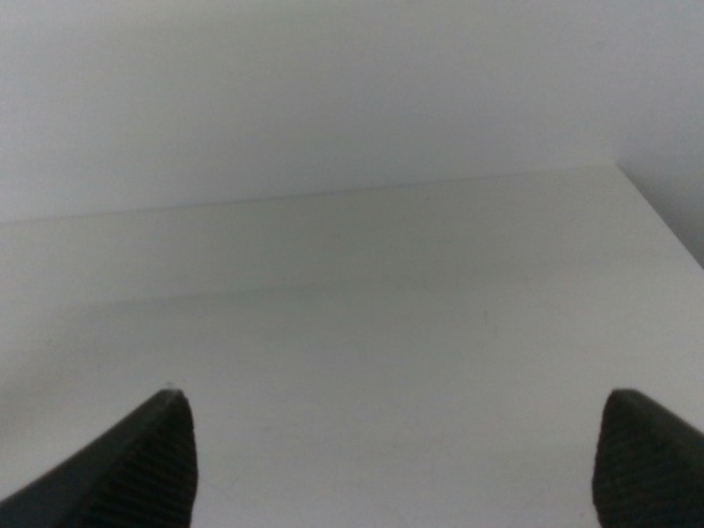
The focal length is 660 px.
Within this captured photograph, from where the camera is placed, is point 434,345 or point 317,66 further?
point 317,66

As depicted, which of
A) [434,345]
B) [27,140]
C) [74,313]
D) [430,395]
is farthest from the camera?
[27,140]

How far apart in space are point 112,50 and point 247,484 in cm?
41.0

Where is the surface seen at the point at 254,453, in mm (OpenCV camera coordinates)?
(-51, 100, 348)

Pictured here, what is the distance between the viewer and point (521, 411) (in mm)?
355

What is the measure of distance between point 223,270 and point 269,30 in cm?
21.2

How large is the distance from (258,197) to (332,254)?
150 mm

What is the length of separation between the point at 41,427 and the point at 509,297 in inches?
11.98

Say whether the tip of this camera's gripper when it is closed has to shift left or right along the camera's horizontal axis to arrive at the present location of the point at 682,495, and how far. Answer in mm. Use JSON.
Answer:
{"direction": "right", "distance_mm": 38}

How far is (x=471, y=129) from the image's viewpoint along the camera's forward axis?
61.8 cm

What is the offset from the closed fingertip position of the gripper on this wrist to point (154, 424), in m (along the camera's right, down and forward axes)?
(-0.037, -0.008, -0.019)

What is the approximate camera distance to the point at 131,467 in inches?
3.55

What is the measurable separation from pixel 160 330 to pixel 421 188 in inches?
11.11

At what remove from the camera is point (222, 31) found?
0.57 m

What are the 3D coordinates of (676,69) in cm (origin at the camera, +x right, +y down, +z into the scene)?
(28.8, -17.2, 59.1)

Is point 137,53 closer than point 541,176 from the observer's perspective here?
Yes

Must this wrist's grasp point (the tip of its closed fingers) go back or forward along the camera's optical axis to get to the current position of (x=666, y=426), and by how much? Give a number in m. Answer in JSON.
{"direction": "back", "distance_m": 0.019}

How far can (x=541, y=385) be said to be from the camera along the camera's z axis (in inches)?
14.65

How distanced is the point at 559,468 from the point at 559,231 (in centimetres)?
25.1

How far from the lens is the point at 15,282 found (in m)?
0.55

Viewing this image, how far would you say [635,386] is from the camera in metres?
0.36

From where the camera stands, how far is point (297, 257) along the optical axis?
1.749ft

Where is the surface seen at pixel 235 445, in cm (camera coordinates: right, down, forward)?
(-6.3, 9.7, 35.6)

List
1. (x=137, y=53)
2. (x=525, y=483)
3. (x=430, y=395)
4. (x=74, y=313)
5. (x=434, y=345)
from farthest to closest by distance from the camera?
(x=137, y=53)
(x=74, y=313)
(x=434, y=345)
(x=430, y=395)
(x=525, y=483)

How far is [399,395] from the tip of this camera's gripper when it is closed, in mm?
261

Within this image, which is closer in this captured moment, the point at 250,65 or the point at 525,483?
the point at 525,483

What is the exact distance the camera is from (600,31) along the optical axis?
57.4 centimetres
